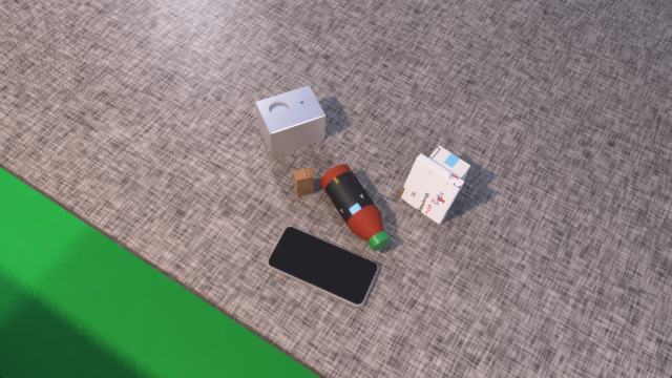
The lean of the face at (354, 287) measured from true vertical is 90 deg.
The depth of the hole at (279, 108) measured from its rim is 5 mm.
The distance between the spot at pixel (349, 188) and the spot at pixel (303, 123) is 124 mm.
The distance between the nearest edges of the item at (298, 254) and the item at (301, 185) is 51 mm.
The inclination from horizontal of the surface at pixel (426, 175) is 74 deg.
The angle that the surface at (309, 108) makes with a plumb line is 89 deg.
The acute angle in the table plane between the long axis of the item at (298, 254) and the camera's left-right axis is 24 deg.
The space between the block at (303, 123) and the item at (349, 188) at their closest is 77 mm.
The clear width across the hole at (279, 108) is 32 mm.
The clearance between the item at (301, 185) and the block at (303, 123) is 65 mm.
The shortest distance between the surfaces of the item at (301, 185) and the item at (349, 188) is 10 mm.
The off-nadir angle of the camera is 30 deg.
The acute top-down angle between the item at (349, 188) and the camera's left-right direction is 59 deg.
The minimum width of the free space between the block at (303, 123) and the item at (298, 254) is 125 mm.
